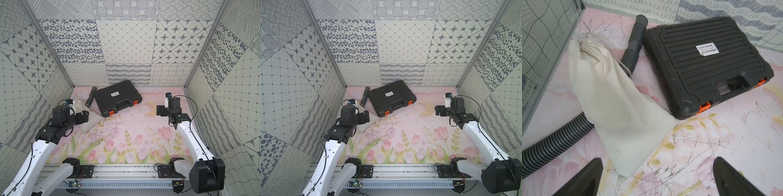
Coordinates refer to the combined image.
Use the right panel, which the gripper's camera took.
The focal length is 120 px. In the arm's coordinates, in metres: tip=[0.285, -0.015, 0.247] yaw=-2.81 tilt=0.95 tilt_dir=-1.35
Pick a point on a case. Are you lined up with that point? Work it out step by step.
Case: pixel (701, 65)
Where the gripper would land, going straight down: (644, 162)
Gap right in the image ≈ 0.151 m
Gap up in the image ≈ 0.230 m
Image right, in the arm's axes = (cos(yaw), sin(yaw)) = (cos(-2.81), sin(-2.81)) = (-0.946, -0.326)
Image up, in the arm's axes = (-sin(yaw), cos(yaw)) = (0.326, -0.946)
Move = gap right × image right + gap up × image up = 0.151 × (-0.946, -0.326) + 0.230 × (0.326, -0.946) = (-0.068, -0.267) m
Target = tip + move = (0.285, -0.015) + (-0.068, -0.267) = (0.217, -0.282) m
Length of the move = √((-0.068)² + (-0.267)²) = 0.276 m
Lined up (within 0.02 m)? 0.276 ≥ 0.02, so no
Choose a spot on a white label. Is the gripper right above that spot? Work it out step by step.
White label: pixel (707, 49)
Where the gripper would land, going straight down: (644, 162)
Gap right in the image ≈ 0.181 m
Gap up in the image ≈ 0.291 m
Image right, in the arm's axes = (cos(yaw), sin(yaw)) = (cos(-2.81), sin(-2.81)) = (-0.946, -0.326)
Image up, in the arm's axes = (-sin(yaw), cos(yaw)) = (0.326, -0.946)
Move = gap right × image right + gap up × image up = 0.181 × (-0.946, -0.326) + 0.291 × (0.326, -0.946) = (-0.076, -0.334) m
Target = tip + move = (0.285, -0.015) + (-0.076, -0.334) = (0.209, -0.349) m
Length of the move = √((-0.076)² + (-0.334)²) = 0.343 m
Lined up (within 0.02 m)? 0.343 ≥ 0.02, so no
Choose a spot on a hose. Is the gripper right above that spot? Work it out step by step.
Hose: pixel (544, 147)
Where the gripper would land, going straight down: (644, 162)
Gap right in the image ≈ -0.201 m
Gap up in the image ≈ 0.026 m
Image right, in the arm's axes = (cos(yaw), sin(yaw)) = (cos(-2.81), sin(-2.81)) = (-0.946, -0.326)
Image up, in the arm's axes = (-sin(yaw), cos(yaw)) = (0.326, -0.946)
Move = gap right × image right + gap up × image up = -0.201 × (-0.946, -0.326) + 0.026 × (0.326, -0.946) = (0.199, 0.041) m
Target = tip + move = (0.285, -0.015) + (0.199, 0.041) = (0.484, 0.026) m
Length of the move = √(0.199² + 0.041²) = 0.203 m
Lined up (within 0.02 m)? 0.203 ≥ 0.02, so no
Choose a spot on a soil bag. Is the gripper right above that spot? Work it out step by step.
Soil bag: pixel (607, 95)
Where the gripper would land, going straight down: (644, 162)
Gap right in the image ≈ -0.081 m
Gap up in the image ≈ 0.109 m
Image right, in the arm's axes = (cos(yaw), sin(yaw)) = (cos(-2.81), sin(-2.81)) = (-0.946, -0.326)
Image up, in the arm's axes = (-sin(yaw), cos(yaw)) = (0.326, -0.946)
Move = gap right × image right + gap up × image up = -0.081 × (-0.946, -0.326) + 0.109 × (0.326, -0.946) = (0.112, -0.077) m
Target = tip + move = (0.285, -0.015) + (0.112, -0.077) = (0.397, -0.092) m
Length of the move = √(0.112² + (-0.077)²) = 0.136 m
Lined up (within 0.02 m)? 0.136 ≥ 0.02, so no
